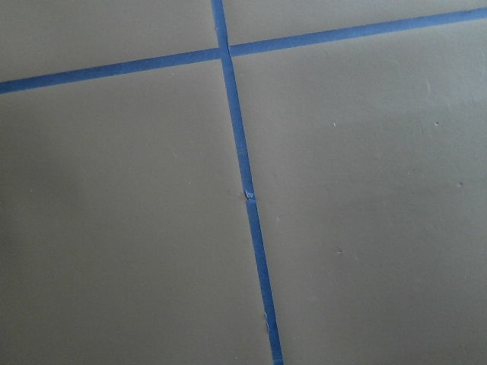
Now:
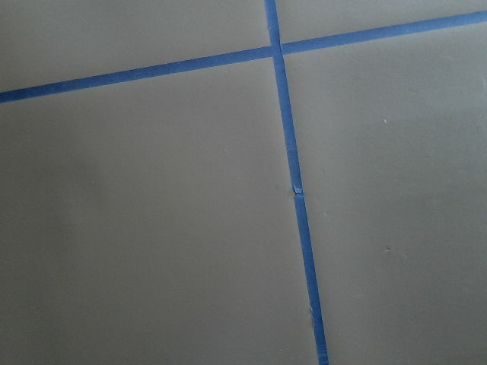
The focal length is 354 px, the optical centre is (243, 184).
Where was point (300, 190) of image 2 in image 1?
[252, 194]
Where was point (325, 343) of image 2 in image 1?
[280, 348]
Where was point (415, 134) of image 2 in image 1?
[364, 137]
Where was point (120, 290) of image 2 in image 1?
[65, 303]
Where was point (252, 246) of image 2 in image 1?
[204, 253]
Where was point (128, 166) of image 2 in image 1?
[71, 172]
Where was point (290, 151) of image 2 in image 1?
[240, 155]
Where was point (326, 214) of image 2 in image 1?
[278, 218]
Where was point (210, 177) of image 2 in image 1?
[158, 183]
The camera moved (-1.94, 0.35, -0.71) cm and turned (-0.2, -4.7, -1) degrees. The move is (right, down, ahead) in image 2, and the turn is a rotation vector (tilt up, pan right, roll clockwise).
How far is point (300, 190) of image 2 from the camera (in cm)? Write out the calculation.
In image 1: (252, 194)
Lens distortion: small
Corrected for the turn = (252, 194) rotated by (0.2, 4.7, 1) degrees = (281, 193)
Parallax in x = 281 − 300 = -19 px
Pixels from centre = 281 − 243 = 38 px
Depth = (focal length × move right − pixels from centre × move ahead) / parallax = (354 × (-1.94) − 38 × (-0.71)) / (-19) = (-686.76 − (-26.98)) / (-19) = -659.78 / (-19) = 34.7 cm
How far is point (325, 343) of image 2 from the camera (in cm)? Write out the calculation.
In image 1: (280, 348)
Lens distortion: small
Corrected for the turn = (280, 348) rotated by (0.2, 4.7, 1) degrees = (307, 349)
Parallax in x = 307 − 325 = -18 px
Pixels from centre = 307 − 243 = 64 px
Depth = (focal length × move right − pixels from centre × move ahead) / parallax = (354 × (-1.94) − 64 × (-0.71)) / (-18) = (-686.76 − (-45.44)) / (-18) = -641.32 / (-18) = 35.6 cm
